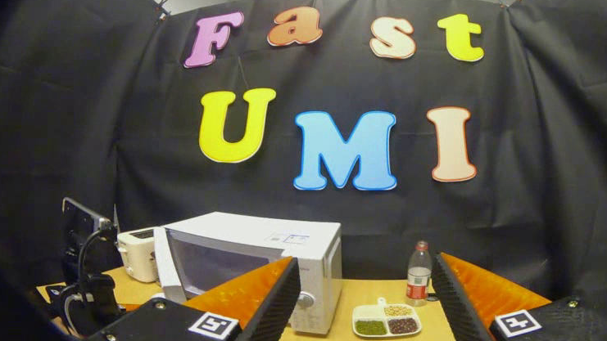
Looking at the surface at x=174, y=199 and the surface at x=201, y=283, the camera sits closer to the surface at x=201, y=283.
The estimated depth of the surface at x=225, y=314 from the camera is 0.094m.
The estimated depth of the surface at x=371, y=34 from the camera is 0.874m.
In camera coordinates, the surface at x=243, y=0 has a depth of 1.005m.
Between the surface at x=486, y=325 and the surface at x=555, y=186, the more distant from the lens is the surface at x=555, y=186.
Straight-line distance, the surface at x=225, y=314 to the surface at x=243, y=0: 1.373m.
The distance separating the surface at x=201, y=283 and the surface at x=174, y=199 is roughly 0.504m.
